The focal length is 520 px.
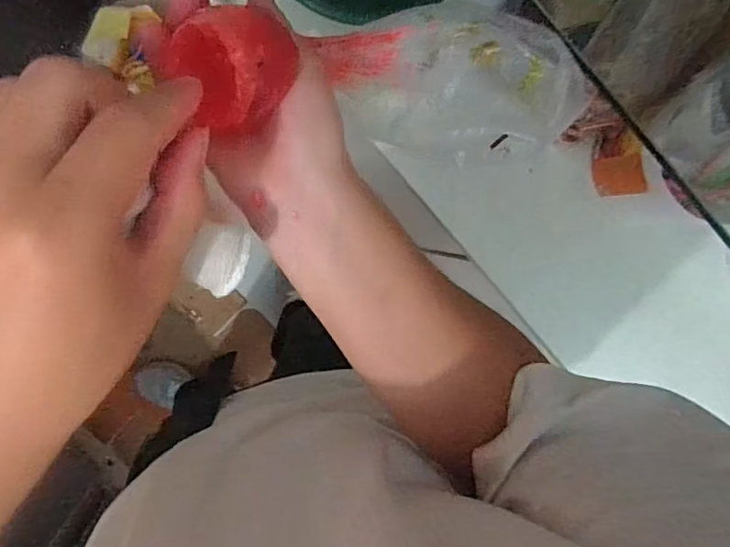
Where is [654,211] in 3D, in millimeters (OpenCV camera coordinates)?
(341, -78, 656)

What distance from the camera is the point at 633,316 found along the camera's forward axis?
807 millimetres

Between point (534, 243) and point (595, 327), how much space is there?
0.151 meters

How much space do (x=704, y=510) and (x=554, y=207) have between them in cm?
50.2

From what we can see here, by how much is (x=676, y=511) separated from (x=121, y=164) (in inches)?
9.71

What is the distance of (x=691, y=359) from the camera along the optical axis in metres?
0.794

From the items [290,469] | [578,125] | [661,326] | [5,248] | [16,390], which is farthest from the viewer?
[661,326]

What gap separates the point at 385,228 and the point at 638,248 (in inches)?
21.20

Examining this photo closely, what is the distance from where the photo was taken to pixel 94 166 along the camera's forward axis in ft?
0.437

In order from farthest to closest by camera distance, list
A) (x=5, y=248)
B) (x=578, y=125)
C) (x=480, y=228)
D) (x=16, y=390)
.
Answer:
(x=480, y=228)
(x=578, y=125)
(x=16, y=390)
(x=5, y=248)

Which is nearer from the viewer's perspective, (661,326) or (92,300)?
(92,300)

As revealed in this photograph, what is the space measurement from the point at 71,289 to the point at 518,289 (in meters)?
0.659

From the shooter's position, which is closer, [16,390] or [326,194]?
[16,390]

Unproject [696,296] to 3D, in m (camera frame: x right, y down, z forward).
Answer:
(0.430, 0.025, 0.740)

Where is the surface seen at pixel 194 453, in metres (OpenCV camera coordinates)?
(-0.119, 0.122, 0.365)

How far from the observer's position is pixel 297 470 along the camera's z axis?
0.309 metres

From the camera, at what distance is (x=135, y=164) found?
137 mm

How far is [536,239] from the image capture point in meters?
0.707

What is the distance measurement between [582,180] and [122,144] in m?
0.630

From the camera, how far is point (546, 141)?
2.138 feet

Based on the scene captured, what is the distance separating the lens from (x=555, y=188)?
2.220ft

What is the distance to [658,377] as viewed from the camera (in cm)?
85.2

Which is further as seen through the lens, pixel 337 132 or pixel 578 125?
pixel 578 125
